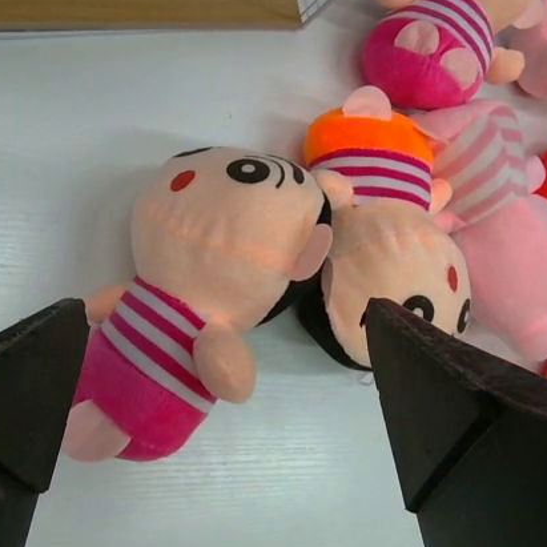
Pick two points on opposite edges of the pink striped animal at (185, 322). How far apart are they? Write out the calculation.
Real size: about 15.5 cm
Opposite edges: (117, 457), (270, 155)
Size in the image = sqrt((270 - 117)^2 + (457 - 155)^2) = 339 px
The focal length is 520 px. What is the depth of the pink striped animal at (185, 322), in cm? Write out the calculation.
Depth = focal length * real size / size in the image = 520 * 15.5 / 339 = 23.8 cm
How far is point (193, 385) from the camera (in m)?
0.229
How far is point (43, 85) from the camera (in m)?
0.296
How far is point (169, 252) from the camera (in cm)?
24.2
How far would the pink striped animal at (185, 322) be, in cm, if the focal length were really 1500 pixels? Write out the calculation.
Depth = focal length * real size / size in the image = 1500 * 15.5 / 339 = 68.6 cm
